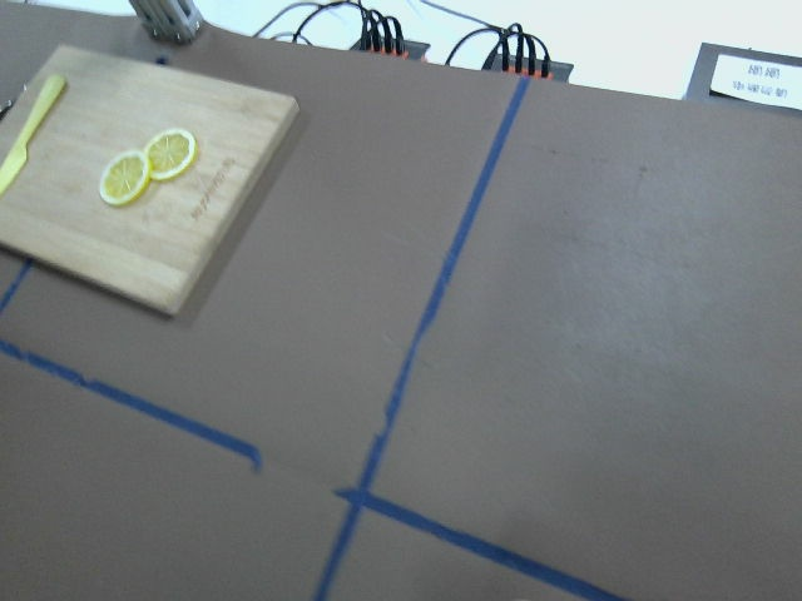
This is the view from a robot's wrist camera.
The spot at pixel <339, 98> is 0 cm above the table.
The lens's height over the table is 42 cm.
